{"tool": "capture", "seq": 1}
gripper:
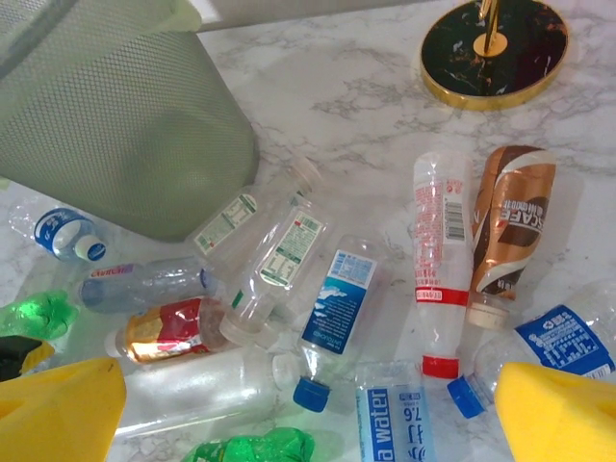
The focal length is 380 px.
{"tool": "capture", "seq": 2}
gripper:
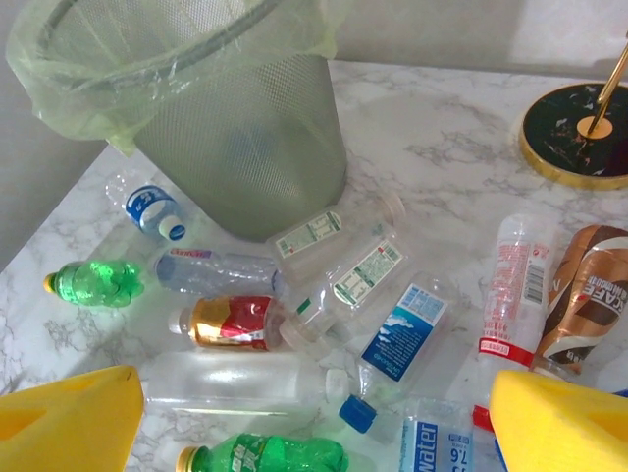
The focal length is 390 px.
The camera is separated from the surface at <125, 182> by 57.4 cm.
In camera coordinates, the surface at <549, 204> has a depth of 44.2 cm.
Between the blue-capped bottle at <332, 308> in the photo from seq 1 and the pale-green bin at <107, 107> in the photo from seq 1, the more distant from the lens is the blue-capped bottle.
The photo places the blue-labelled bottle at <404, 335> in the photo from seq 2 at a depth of 35.7 cm.
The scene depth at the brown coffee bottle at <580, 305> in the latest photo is 33.4 cm.
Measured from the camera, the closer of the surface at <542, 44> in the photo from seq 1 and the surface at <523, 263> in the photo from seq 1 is the surface at <523, 263> in the photo from seq 1.
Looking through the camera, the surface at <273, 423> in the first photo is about 37.1 cm away.
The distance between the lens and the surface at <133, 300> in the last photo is 52.9 cm.
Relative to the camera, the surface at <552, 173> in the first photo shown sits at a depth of 32.6 cm.
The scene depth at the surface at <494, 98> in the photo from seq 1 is 40.7 cm.
